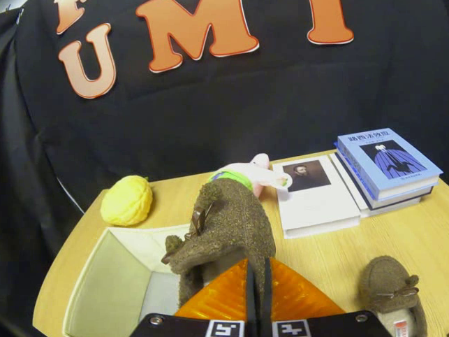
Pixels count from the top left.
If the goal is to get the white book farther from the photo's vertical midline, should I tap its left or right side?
left
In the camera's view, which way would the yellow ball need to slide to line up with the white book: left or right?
right
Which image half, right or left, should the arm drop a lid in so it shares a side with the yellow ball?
left
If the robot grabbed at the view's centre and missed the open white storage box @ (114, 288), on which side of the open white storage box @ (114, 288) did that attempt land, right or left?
right
